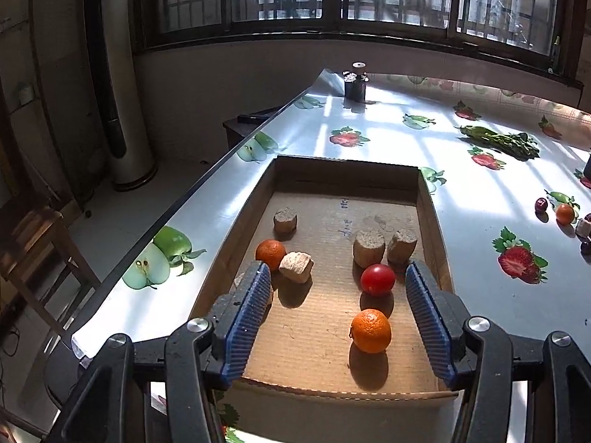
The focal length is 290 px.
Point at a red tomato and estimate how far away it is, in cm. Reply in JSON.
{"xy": [378, 278], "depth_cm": 24.4}
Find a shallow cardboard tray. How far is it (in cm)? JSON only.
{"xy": [304, 351], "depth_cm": 20.8}
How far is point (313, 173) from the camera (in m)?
0.40
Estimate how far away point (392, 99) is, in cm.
74.7
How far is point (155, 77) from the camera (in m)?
1.52
